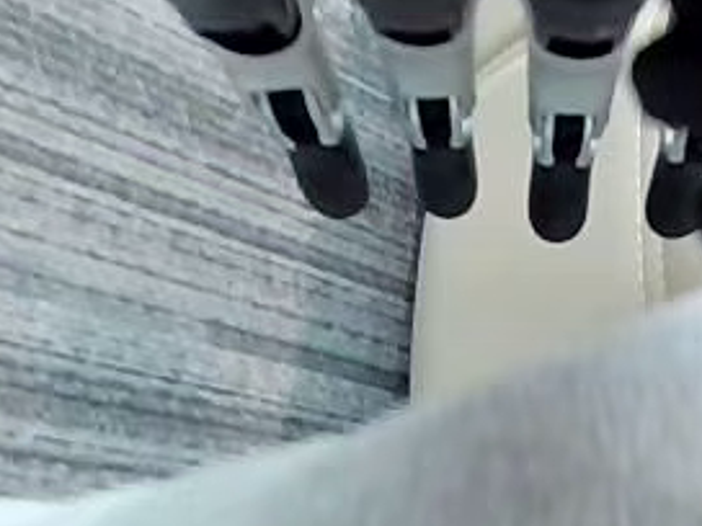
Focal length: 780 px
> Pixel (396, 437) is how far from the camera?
3.8 in
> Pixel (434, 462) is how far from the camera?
3.5 in
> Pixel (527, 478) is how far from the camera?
3.2 in
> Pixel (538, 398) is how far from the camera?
3.5 in
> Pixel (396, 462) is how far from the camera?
3.6 in
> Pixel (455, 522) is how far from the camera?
3.3 in
